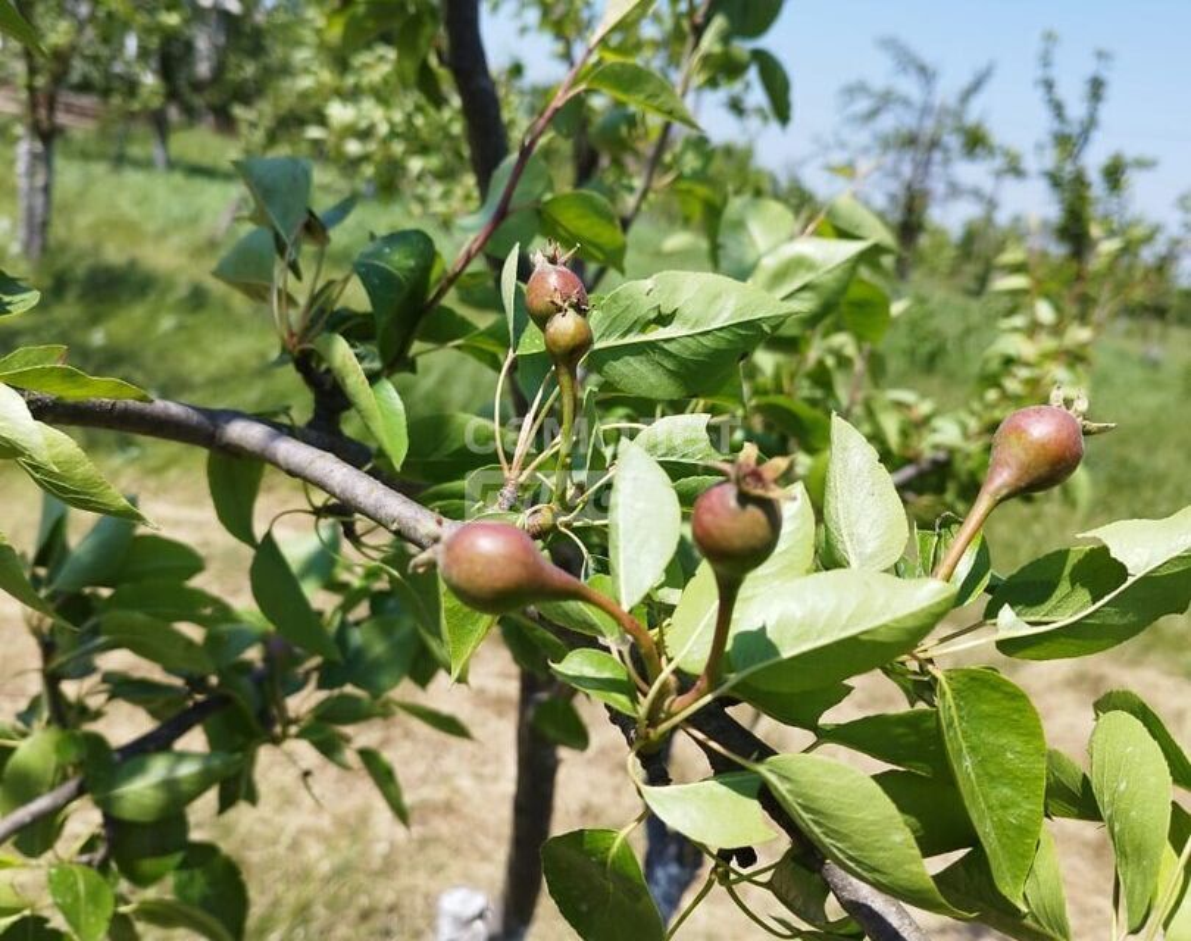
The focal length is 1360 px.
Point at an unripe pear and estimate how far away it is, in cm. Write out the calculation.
Pixel: (500, 569)
Opposite edges: (440, 550), (578, 593)
Span in pixels = √((578 − 440)² + (593 − 550)²) = 145 px
Actual span ≈ 2.6 cm
Distance from the camera = focal length × actual span / span in pixels = 1360 × 2.6 / 145 = 24.4 cm
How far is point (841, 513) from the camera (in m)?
0.30
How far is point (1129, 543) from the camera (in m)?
0.29
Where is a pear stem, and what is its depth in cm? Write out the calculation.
Pixel: (566, 431)
Opposite edges: (562, 506), (568, 365)
Span in pixels = √((568 − 562)² + (506 − 365)²) = 141 px
Actual span ≈ 3.2 cm
Distance from the camera = focal length × actual span / span in pixels = 1360 × 3.2 / 141 = 30.9 cm
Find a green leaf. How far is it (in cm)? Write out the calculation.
Pixel: (812, 628)
Opposite edges: (671, 649), (950, 605)
Span in pixels = √((950 − 671)² + (649 − 605)²) = 282 px
Actual span ≈ 5.3 cm
Distance from the camera = focal length × actual span / span in pixels = 1360 × 5.3 / 282 = 25.6 cm
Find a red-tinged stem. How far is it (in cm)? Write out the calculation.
Pixel: (716, 644)
Opposite edges: (677, 713), (735, 577)
Span in pixels = √((735 − 677)² + (713 − 577)²) = 148 px
Actual span ≈ 2.8 cm
Distance from the camera = focal length × actual span / span in pixels = 1360 × 2.8 / 148 = 25.7 cm
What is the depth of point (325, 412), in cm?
44.4
